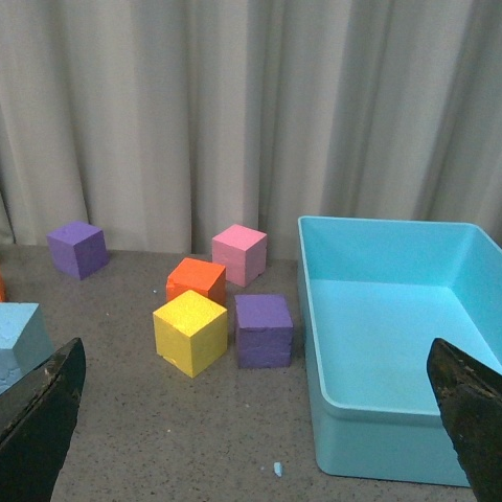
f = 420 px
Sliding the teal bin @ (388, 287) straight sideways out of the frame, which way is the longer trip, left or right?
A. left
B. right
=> A.
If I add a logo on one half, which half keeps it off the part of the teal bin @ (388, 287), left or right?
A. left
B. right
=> A.
